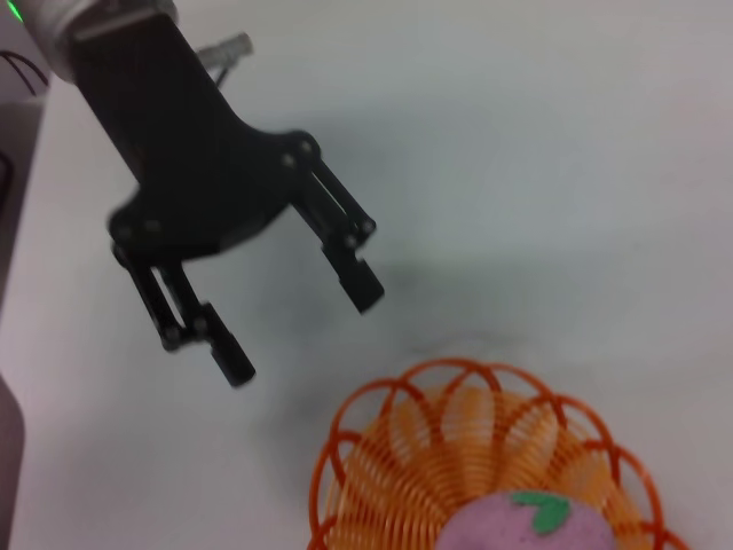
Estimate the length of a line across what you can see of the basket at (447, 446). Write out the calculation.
Real size ≈ 11.0 cm
Opposite edges: (321, 454), (631, 454)
Apparent size = 631 − 321 = 310 px
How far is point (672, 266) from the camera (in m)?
0.339
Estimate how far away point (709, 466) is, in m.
0.280
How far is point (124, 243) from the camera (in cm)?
23.9
